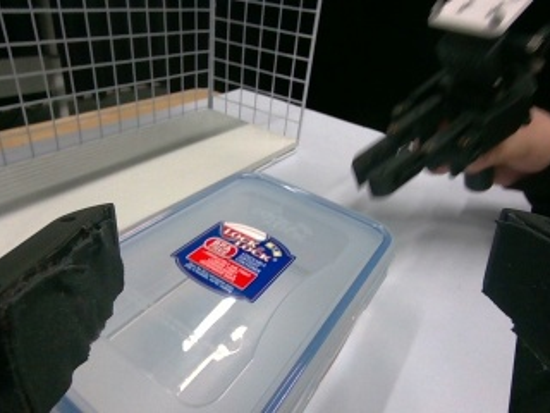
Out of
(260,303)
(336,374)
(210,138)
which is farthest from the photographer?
(210,138)

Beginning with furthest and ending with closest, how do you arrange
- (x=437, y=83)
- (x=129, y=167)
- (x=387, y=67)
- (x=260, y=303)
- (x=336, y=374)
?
1. (x=387, y=67)
2. (x=129, y=167)
3. (x=437, y=83)
4. (x=336, y=374)
5. (x=260, y=303)

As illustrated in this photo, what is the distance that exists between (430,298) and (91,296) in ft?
0.88

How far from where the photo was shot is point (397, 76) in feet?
2.19

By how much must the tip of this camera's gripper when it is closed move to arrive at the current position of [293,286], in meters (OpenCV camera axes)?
(0.001, 0.032, 0.070)

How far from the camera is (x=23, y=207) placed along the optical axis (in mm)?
298

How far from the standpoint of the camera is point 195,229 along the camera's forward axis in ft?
0.69

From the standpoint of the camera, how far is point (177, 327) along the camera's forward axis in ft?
0.51

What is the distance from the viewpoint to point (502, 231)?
84 mm

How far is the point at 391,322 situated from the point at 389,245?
6.7cm

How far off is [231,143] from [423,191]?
9.31 inches

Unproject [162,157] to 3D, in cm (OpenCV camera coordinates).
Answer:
(-12.2, -5.3, 40.2)

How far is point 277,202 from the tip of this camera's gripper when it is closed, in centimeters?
13.8

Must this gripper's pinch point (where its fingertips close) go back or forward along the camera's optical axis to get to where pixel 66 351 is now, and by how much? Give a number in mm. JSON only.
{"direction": "back", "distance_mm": 46}

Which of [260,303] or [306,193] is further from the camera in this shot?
[306,193]

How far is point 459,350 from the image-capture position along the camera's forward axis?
24.8 cm

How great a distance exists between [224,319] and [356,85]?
0.65 meters

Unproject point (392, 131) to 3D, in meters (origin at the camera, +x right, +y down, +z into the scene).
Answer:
(0.092, -0.059, 0.293)

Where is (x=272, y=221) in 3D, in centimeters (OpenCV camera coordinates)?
(-0.2, 0.9, 23.0)

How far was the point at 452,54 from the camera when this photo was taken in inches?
10.98

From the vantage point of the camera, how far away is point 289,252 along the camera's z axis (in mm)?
205

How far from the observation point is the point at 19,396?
0.06 m

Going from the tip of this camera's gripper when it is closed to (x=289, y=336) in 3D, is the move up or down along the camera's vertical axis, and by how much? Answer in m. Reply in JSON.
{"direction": "down", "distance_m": 0.048}

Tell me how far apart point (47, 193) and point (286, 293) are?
0.828 feet

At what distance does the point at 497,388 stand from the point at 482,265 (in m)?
0.13

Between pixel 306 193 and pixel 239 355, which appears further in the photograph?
pixel 306 193

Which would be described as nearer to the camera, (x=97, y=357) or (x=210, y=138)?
(x=97, y=357)
